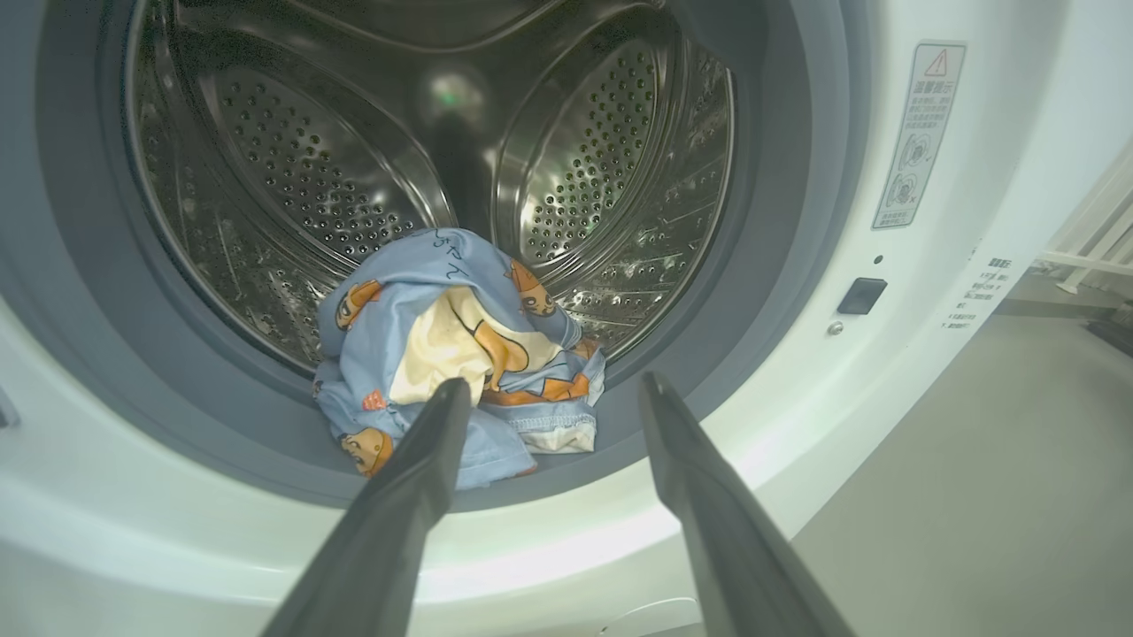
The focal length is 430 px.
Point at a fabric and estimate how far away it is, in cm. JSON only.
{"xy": [443, 312], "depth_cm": 23.2}
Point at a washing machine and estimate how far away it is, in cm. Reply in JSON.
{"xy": [686, 149], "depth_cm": 49.7}
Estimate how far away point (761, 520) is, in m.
0.065
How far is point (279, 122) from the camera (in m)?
0.435
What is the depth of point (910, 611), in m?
0.588
